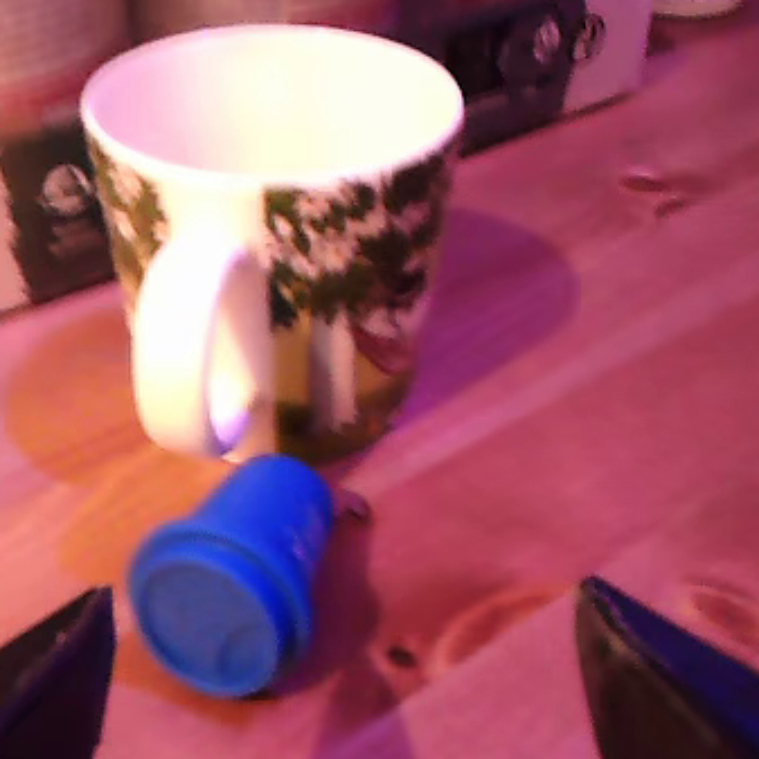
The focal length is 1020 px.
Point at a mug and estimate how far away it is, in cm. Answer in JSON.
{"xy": [275, 156], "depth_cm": 26.3}
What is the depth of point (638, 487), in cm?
24.1
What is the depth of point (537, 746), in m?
0.189
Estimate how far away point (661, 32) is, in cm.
46.7
